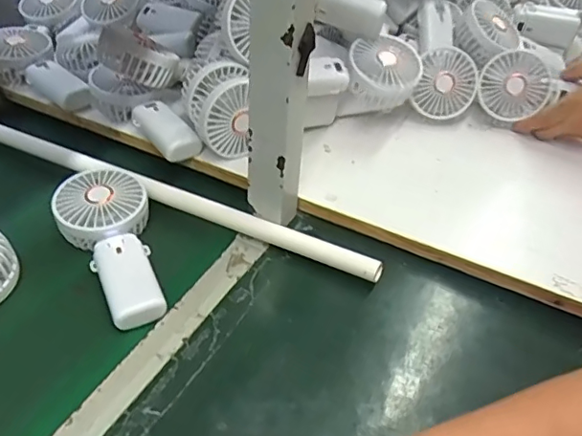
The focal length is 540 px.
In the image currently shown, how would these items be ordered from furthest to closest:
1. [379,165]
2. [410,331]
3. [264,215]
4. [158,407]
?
1. [379,165]
2. [264,215]
3. [410,331]
4. [158,407]

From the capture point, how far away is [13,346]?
43.2cm

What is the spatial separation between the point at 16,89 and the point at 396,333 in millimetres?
556

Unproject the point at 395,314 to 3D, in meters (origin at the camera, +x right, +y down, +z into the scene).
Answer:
(0.094, 0.086, 0.479)

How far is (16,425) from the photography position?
1.291 ft

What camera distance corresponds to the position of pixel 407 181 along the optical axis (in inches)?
23.49

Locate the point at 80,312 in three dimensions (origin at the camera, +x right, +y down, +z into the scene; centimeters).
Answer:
(-18.1, 8.1, 46.3)

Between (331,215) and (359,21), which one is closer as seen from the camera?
(331,215)

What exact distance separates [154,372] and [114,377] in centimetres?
3.1

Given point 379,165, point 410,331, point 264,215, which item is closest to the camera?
point 410,331

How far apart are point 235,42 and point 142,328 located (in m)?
0.317

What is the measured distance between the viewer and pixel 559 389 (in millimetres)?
345

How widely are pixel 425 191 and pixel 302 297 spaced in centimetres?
20.1

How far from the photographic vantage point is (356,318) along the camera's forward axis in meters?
0.474

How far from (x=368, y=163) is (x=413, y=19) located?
25.0cm

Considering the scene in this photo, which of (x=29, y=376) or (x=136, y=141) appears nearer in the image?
(x=29, y=376)

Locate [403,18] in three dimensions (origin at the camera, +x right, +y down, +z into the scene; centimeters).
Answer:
(15.4, -27.3, 73.3)

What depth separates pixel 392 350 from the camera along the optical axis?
0.453 meters

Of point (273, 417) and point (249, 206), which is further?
point (249, 206)

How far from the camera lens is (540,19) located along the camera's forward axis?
79.0 centimetres

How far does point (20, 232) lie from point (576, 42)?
836mm

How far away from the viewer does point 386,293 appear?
0.496 m

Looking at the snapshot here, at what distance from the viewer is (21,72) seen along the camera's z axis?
677mm
